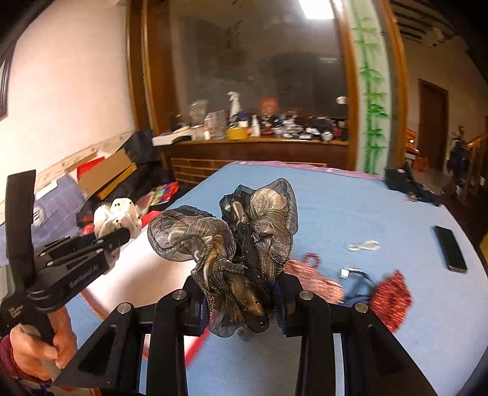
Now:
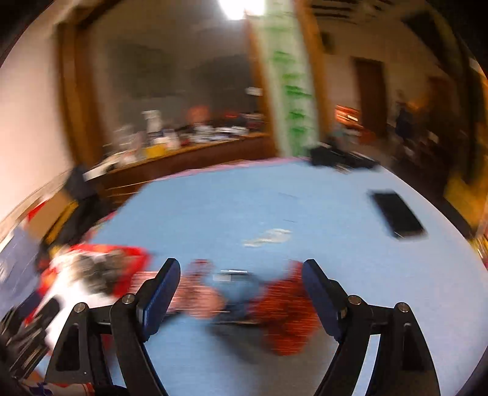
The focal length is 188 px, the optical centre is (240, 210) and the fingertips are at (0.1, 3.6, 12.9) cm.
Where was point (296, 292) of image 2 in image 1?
[399, 293]
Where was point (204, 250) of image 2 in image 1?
[308, 245]
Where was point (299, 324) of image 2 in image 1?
[398, 316]
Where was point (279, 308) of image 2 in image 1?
[388, 303]
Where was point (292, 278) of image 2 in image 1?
[395, 282]
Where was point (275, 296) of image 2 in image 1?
[386, 293]
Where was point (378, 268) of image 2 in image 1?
[436, 289]
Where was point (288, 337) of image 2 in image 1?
[390, 325]
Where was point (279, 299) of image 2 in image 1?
[388, 297]
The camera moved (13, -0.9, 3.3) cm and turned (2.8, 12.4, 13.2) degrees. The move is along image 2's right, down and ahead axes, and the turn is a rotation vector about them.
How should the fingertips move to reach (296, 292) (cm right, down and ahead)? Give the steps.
Match in image 1: (399, 293)
Lens distortion: too large to triangulate
Depth ≈ 17.0 cm
Right of the camera ≈ 5.6 cm
Down from the camera ≈ 8.3 cm
Offset = (right, down, depth) - fingertips = (5.6, 8.3, 17.0) - (0.1, 3.6, 12.9) = (5.5, 4.7, 4.1) cm
Between the fingers? no
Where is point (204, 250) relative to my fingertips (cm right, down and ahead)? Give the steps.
Match in image 1: (308, 245)
Lens distortion: too large to triangulate
Depth ≈ 30.8 cm
Right of the camera ≈ -6.0 cm
Down from the camera ≈ 6.8 cm
Offset = (right, down, depth) - fingertips = (-6.0, 6.8, 30.8) - (0.1, 3.6, 12.9) = (-6.1, 3.2, 17.9) cm
Between the fingers? no
